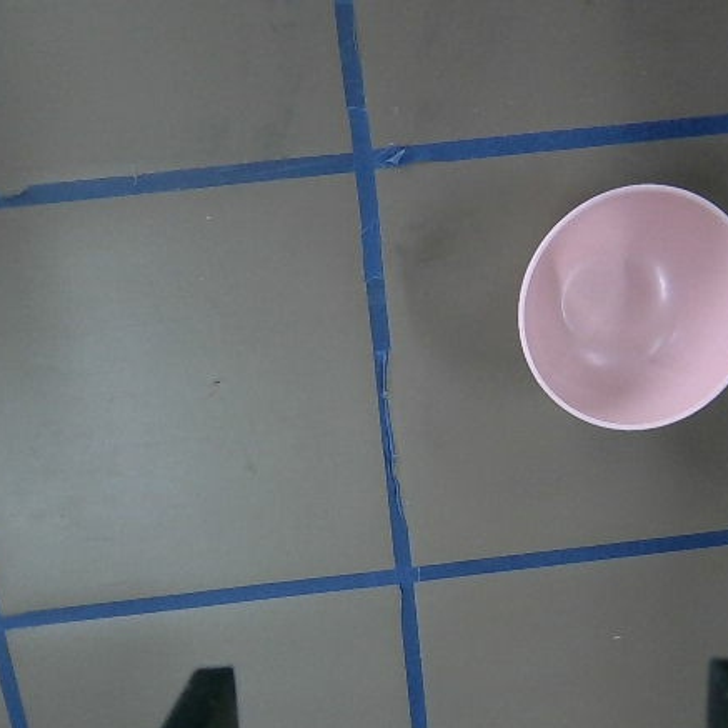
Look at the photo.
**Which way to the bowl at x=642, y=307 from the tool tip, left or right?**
Right.

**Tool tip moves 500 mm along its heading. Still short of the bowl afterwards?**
No.

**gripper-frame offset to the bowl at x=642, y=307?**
Right by 113 mm, up by 82 mm and forward by 275 mm.

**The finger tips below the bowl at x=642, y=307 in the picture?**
Yes.

